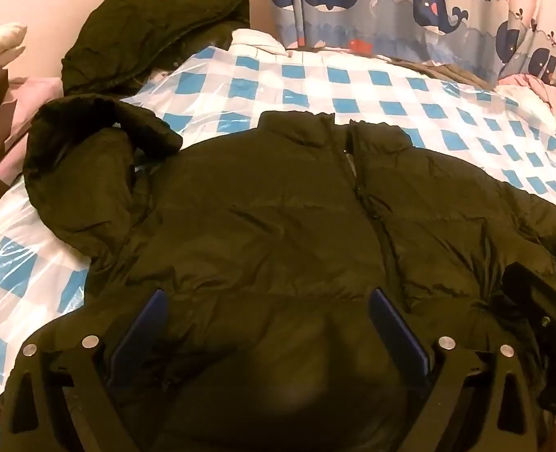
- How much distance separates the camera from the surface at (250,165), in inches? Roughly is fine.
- ~11 inches
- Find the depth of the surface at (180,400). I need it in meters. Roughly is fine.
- ~0.12 meters
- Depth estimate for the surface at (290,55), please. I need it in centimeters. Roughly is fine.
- ~58 centimeters
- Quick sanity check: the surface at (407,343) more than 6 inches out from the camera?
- No
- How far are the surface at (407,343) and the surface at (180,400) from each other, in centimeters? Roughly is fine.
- ~13 centimeters
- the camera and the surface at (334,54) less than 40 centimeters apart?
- No
